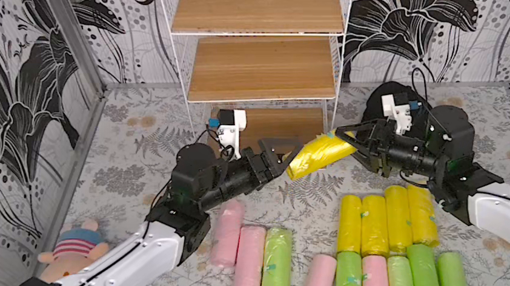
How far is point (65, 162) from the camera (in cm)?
112.5
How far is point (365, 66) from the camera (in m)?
1.239
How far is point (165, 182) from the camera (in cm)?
104.2
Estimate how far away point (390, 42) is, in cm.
117.6
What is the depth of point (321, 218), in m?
0.979
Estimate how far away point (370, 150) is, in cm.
74.0
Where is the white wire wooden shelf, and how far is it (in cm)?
(255, 22), 75.8 cm
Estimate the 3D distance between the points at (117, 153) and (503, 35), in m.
1.037
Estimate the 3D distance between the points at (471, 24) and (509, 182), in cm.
40.6
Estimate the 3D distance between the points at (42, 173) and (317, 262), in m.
0.649
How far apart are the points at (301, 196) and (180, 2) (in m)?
0.497
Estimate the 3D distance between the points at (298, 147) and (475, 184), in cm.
27.7
